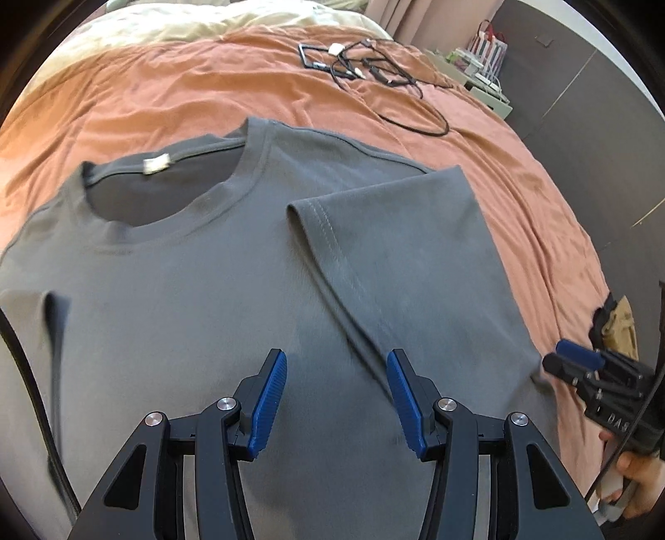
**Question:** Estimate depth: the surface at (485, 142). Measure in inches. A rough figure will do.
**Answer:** 12

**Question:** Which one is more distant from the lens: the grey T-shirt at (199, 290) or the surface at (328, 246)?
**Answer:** surface at (328, 246)

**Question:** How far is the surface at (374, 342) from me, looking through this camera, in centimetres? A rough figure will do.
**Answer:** 14

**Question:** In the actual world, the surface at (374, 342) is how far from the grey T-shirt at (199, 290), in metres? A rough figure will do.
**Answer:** 0.10

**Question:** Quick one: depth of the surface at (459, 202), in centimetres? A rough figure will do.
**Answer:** 21

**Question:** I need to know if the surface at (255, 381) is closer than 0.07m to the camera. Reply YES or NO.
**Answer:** NO.

